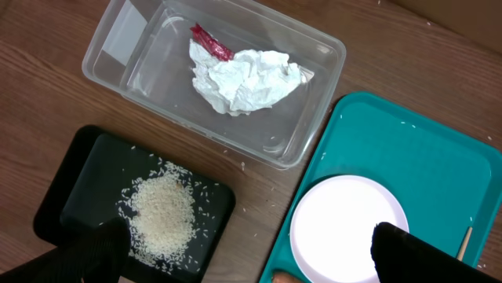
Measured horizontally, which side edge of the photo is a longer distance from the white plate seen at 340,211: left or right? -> Left
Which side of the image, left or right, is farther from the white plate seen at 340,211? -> Left
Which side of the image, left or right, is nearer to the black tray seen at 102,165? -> Left
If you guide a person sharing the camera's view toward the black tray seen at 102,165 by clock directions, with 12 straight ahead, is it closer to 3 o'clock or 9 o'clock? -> 9 o'clock
